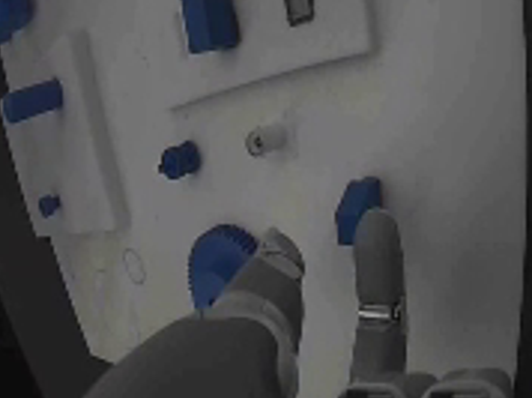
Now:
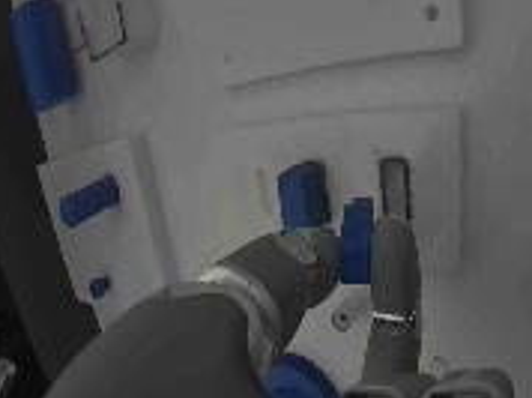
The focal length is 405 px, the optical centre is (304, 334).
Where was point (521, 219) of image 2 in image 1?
out of view
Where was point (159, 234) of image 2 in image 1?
[98, 127]
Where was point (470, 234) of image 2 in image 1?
[379, 9]
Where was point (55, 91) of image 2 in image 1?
[10, 12]
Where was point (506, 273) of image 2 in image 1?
[424, 42]
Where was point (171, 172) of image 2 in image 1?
[108, 59]
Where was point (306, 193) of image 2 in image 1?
out of view
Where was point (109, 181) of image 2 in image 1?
[53, 83]
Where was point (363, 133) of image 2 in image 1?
out of view
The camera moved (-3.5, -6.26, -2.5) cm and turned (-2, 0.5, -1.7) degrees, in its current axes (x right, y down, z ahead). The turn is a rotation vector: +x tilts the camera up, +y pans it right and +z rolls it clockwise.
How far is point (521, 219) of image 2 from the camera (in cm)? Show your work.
In image 1: out of view, so can't triangulate
Depth by eye ≈ 13.1 cm
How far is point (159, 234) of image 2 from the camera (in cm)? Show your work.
In image 1: (98, 127)
Lens distortion: too large to triangulate
Depth by eye ≈ 23.6 cm
